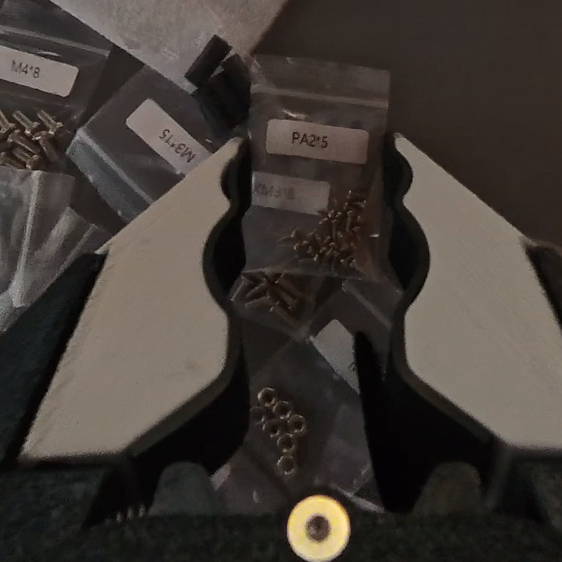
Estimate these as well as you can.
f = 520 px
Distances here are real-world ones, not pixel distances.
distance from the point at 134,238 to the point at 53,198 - 8 cm
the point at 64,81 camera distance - 16 cm
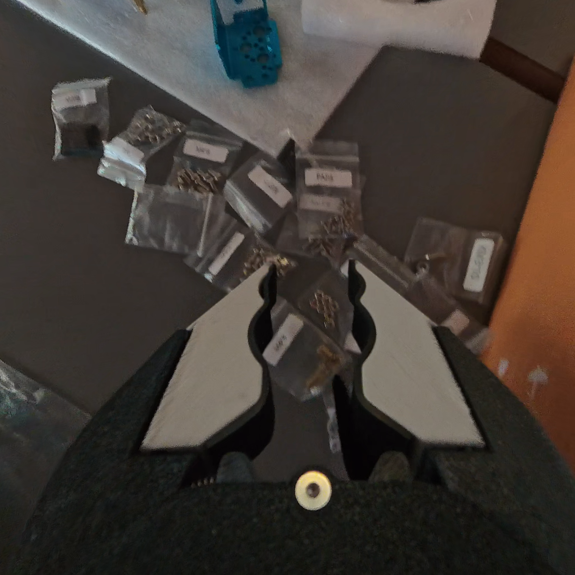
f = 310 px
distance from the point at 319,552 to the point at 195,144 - 23 cm
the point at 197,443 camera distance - 6 cm
